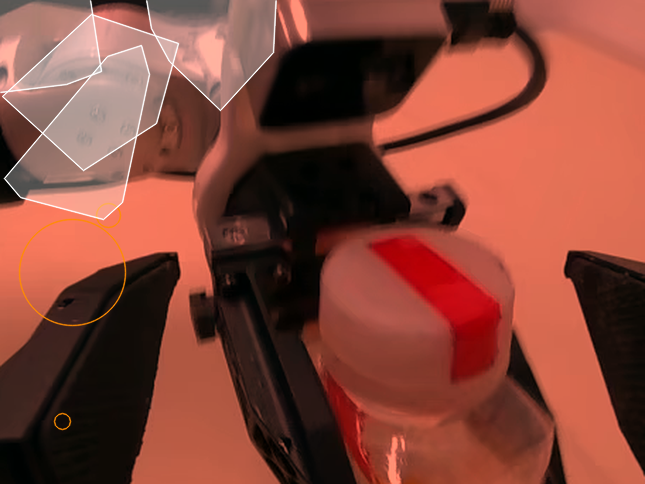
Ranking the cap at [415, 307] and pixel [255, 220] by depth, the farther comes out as pixel [255, 220].
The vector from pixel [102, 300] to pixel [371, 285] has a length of 4.6 centimetres.
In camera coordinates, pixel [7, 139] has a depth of 21.1 centimetres.
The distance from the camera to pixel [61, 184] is 23.8 centimetres.
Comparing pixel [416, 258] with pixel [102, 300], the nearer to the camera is pixel [102, 300].
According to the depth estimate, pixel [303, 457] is 11.3 centimetres from the camera.
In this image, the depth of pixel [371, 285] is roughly 10.0 centimetres.
